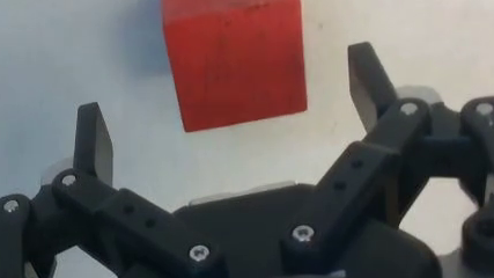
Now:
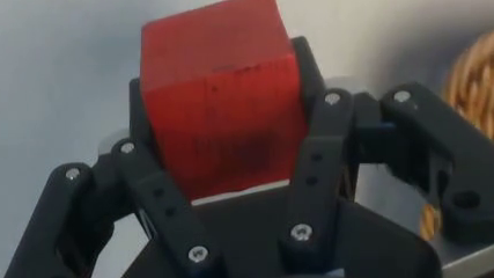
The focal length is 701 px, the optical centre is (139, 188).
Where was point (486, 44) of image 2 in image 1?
out of view
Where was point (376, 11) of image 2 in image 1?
out of view
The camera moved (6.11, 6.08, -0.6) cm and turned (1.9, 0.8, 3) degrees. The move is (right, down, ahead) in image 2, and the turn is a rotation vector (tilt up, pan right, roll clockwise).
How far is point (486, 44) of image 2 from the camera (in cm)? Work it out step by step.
In image 1: out of view, so can't triangulate
Depth ~ 29.8 cm
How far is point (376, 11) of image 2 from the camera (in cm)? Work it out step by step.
In image 1: out of view, so can't triangulate
Depth ~ 34.3 cm
